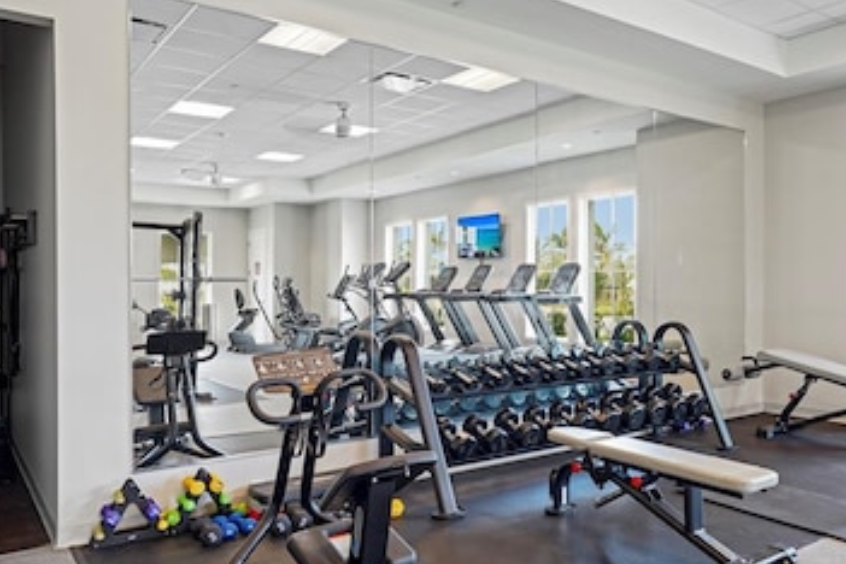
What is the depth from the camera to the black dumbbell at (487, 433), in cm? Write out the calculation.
Edge pixels: (464, 432), (507, 432)
Physical size across the view ≈ 28.6 cm
Size in the image = 507 - 464 = 43 px
Focal length ≈ 770 px
Distance from the camera = focal length * physical size / size in the image = 770 * 28.6 / 43 = 512.1 cm
